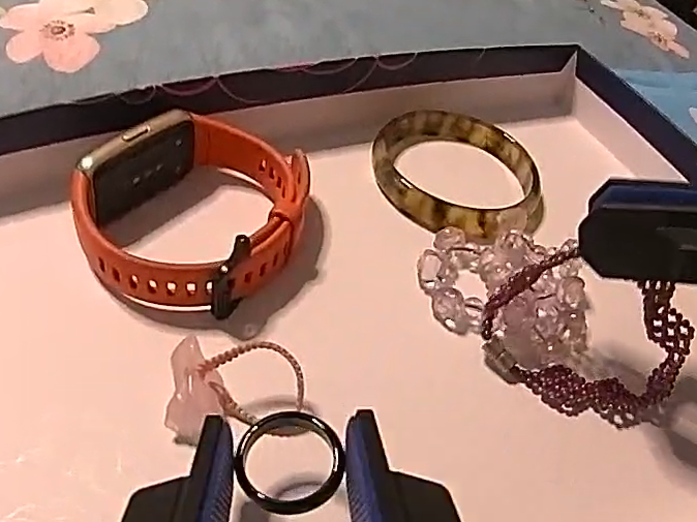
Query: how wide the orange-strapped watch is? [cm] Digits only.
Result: 6.5
